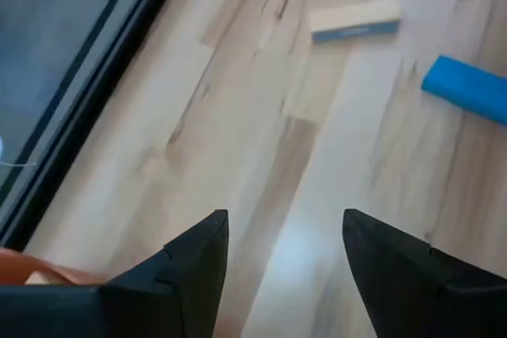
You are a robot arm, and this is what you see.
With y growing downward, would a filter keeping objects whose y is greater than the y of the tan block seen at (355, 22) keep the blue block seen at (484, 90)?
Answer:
yes
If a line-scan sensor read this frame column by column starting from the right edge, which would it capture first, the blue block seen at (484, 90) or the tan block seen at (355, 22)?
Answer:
the blue block
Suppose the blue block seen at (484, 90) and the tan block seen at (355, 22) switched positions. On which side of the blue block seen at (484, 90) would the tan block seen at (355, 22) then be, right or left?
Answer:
right
